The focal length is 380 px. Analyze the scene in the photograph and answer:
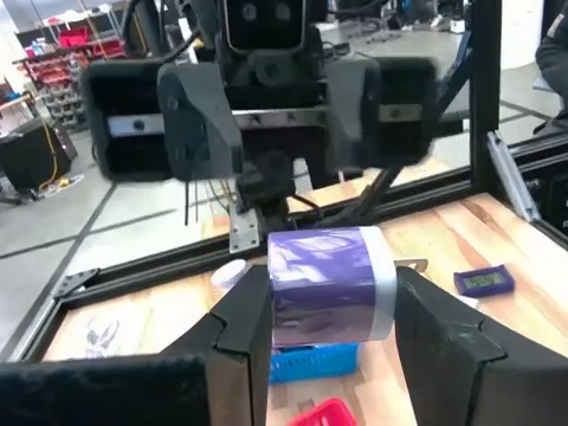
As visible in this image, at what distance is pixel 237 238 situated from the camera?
64.4 cm

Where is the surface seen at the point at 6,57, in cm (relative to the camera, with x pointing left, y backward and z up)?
(289.1, -417.1, 162.4)

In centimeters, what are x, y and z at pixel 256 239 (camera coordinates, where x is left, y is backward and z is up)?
(4.4, -62.6, -4.3)

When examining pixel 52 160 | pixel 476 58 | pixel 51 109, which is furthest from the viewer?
pixel 51 109

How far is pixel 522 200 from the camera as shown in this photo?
1.796 ft

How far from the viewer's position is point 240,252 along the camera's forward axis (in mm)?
617

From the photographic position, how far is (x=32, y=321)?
2.07 metres

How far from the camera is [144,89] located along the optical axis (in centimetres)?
19.4

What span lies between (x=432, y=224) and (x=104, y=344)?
0.49m

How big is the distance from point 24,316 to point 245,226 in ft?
6.69

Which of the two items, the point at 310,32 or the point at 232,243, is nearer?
the point at 310,32

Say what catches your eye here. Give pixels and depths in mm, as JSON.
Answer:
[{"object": "lilac roll", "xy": [323, 290], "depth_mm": 90}]

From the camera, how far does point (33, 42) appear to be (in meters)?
4.20

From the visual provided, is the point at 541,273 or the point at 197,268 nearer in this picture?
the point at 541,273

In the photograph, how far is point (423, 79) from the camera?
0.21 m

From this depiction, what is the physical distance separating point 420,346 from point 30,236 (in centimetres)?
350.2

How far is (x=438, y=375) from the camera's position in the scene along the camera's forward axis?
73 mm

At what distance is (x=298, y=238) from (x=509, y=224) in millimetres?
544
